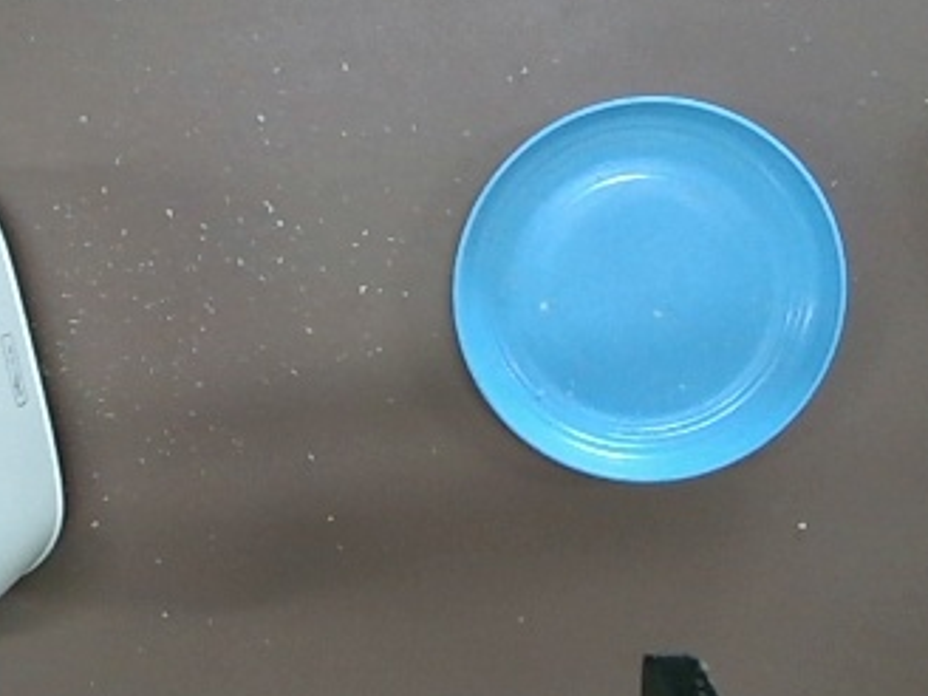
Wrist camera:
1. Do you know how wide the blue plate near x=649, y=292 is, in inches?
7.8 in
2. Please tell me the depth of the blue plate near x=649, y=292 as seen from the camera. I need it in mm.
573 mm
